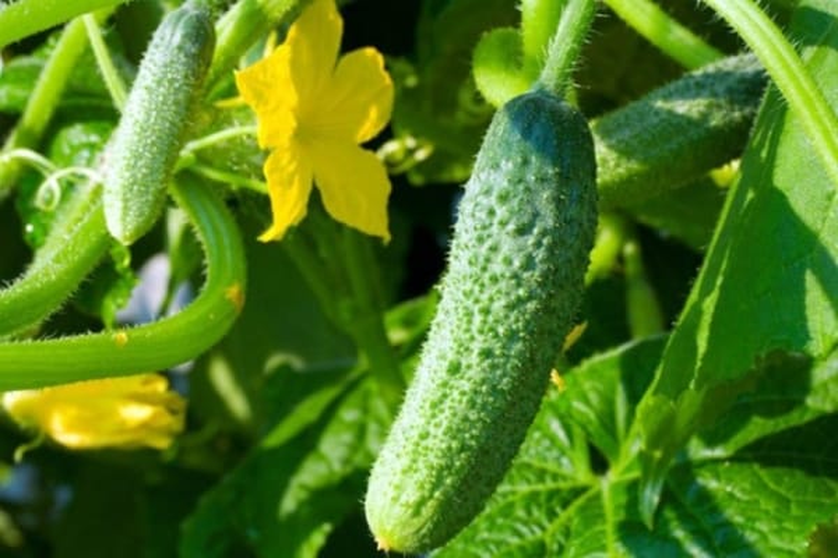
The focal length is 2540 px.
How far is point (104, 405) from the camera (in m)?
0.698
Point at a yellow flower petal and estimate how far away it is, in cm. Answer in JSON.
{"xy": [271, 96], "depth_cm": 61.6}
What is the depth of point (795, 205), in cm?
57.2
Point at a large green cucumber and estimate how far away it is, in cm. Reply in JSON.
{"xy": [492, 325], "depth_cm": 53.8}
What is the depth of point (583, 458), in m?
0.675
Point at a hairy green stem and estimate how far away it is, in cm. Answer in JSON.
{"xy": [370, 315], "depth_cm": 73.0}
